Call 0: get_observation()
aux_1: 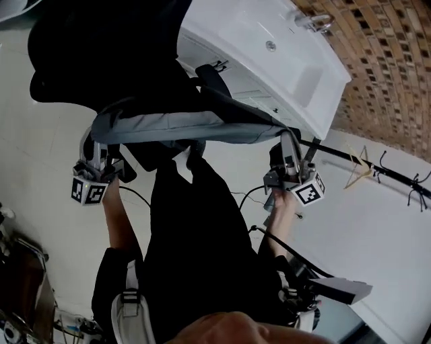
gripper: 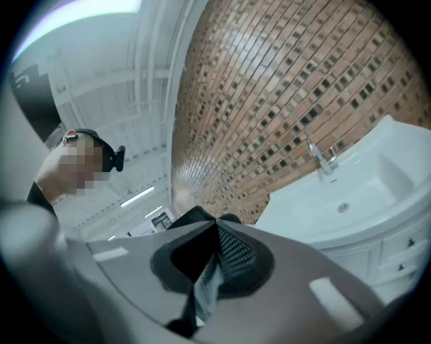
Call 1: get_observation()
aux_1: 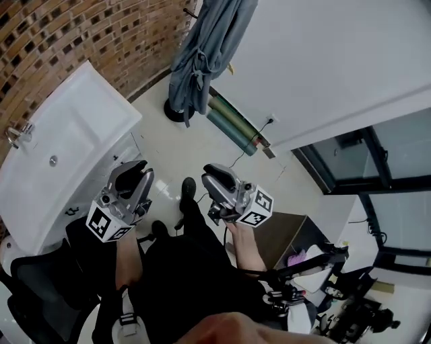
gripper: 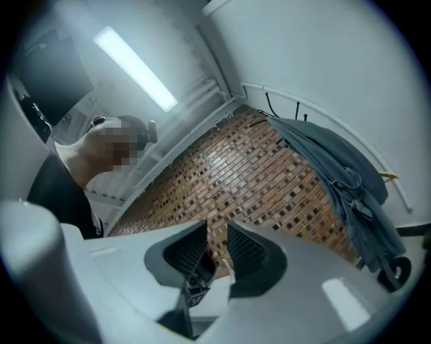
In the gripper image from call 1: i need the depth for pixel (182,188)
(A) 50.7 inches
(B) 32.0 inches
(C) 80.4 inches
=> (A)
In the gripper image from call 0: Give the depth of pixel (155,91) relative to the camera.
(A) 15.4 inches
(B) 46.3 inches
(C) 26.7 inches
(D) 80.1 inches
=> (B)
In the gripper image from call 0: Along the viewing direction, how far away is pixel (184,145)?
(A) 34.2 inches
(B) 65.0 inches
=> (B)
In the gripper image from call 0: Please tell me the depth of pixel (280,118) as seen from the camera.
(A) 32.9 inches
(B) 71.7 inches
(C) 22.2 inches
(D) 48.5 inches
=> (C)
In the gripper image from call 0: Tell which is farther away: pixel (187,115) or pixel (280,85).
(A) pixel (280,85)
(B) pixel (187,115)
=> (B)
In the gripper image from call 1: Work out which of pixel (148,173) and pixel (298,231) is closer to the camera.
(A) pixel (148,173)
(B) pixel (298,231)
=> (B)
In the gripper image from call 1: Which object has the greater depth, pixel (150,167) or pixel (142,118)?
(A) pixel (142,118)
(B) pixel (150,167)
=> (B)
